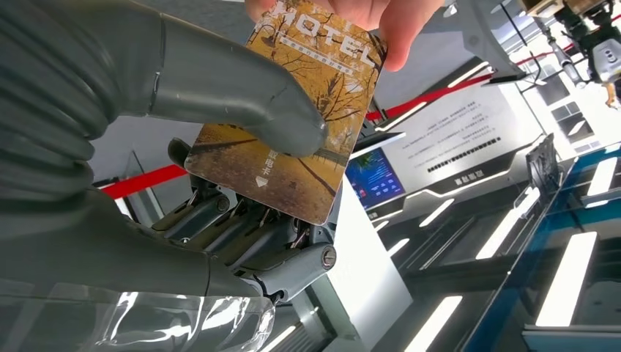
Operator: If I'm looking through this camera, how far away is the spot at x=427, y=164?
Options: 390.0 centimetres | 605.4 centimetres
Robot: 605.4 centimetres
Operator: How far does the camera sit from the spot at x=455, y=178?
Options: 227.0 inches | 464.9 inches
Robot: 227.0 inches
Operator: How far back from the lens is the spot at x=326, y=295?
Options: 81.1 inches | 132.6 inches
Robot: 132.6 inches
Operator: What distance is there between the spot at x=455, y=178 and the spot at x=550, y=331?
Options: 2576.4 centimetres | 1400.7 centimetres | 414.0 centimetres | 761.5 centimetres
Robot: 414.0 centimetres
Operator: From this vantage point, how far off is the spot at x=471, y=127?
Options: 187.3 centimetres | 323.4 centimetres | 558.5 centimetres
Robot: 558.5 centimetres
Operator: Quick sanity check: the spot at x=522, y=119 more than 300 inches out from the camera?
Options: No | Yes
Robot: No
